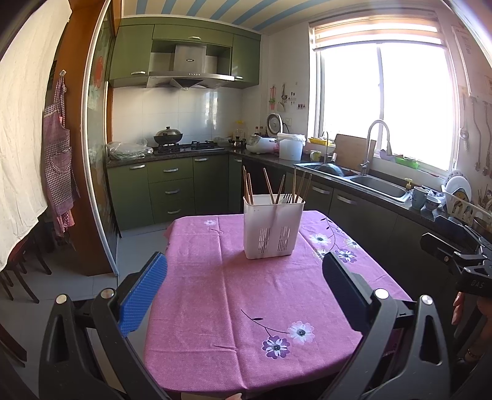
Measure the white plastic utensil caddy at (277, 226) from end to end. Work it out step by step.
Actual span ~ 14.0 cm
Opposite edges: (243, 226), (299, 226)
Span in the image = 299 - 243 = 56 px
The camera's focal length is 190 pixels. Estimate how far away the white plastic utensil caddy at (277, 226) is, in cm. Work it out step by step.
Distance = focal length * actual span / span in the image = 190 * 14.0 / 56 = 47.5 cm
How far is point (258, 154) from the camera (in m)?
1.747
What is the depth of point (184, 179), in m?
1.831
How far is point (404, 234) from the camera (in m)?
0.627
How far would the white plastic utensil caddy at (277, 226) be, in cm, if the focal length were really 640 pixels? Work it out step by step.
Distance = focal length * actual span / span in the image = 640 * 14.0 / 56 = 160.0 cm
